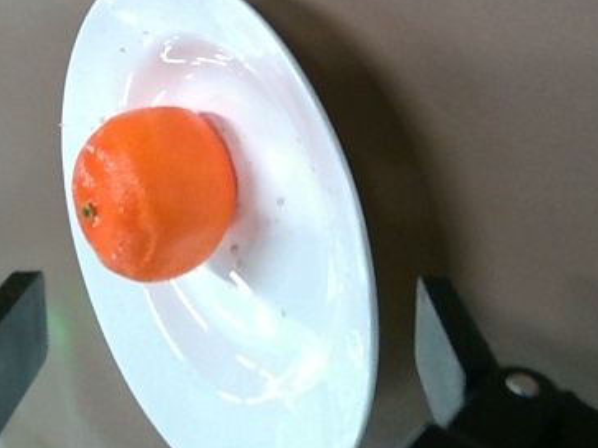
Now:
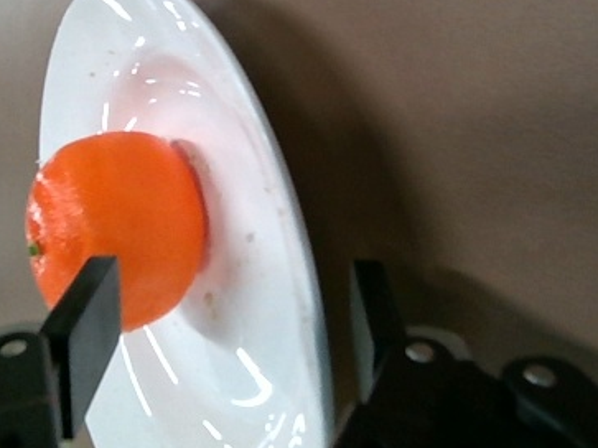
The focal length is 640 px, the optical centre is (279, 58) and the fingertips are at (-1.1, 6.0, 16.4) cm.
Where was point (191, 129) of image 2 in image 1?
[222, 104]
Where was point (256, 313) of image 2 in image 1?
[285, 265]
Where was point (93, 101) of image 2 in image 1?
[120, 72]
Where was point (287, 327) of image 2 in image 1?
[321, 282]
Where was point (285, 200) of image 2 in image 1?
[339, 182]
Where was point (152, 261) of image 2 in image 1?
[195, 220]
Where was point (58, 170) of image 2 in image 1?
[110, 143]
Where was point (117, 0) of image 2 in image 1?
out of view
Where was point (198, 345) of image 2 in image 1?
[225, 291]
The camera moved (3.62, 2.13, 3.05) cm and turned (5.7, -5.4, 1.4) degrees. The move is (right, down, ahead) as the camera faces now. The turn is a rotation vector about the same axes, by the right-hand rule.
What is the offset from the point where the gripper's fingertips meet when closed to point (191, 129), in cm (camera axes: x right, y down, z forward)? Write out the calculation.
In image 1: (222, 104)
Lens distortion: small
Without the rotation = (222, 104) rotated by (-5.7, 5.4, -1.4) degrees = (284, 169)
Shift in x = 284 - 191 = 93 px
Pixels from centre = 284 - 279 = 5 px
Depth = (focal length * move right - pixels from centre * move ahead) / shift = (640 * 3.62 - 5 * 3.05) / 93 = (2316.8 - 15.25) / 93 = 2301.55 / 93 = 24.7 cm
Right of the camera = (x - centre x) * depth / focal length = (191 - 279) * 24.7 / 640 = -3.4 cm
Down from the camera = (y - centre y) * depth / focal length = (129 - 58) * 24.7 / 640 = 2.7 cm
Offset = (right, down, depth) - fingertips = (-3.4, 2.7, 24.7) - (-1.1, 6.0, 16.4) = (-2.3, -3.3, 8.3) cm
Between the fingers? no
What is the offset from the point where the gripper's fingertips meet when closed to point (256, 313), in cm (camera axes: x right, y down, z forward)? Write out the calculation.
In image 1: (285, 265)
Lens distortion: small
Without the rotation = (285, 265) rotated by (-5.7, 5.4, -1.4) degrees = (353, 338)
Shift in x = 353 - 256 = 97 px
Pixels from centre = 353 - 279 = 74 px
Depth = (focal length * move right - pixels from centre * move ahead) / shift = (640 * 3.62 - 74 * 3.05) / 97 = (2316.8 - 225.7) / 97 = 2091.1 / 97 = 21.6 cm
Right of the camera = (x - centre x) * depth / focal length = (256 - 279) * 21.6 / 640 = -0.8 cm
Down from the camera = (y - centre y) * depth / focal length = (313 - 58) * 21.6 / 640 = 8.6 cm
Offset = (right, down, depth) - fingertips = (-0.8, 8.6, 21.6) - (-1.1, 6.0, 16.4) = (0.3, 2.6, 5.2) cm
Between the fingers? no
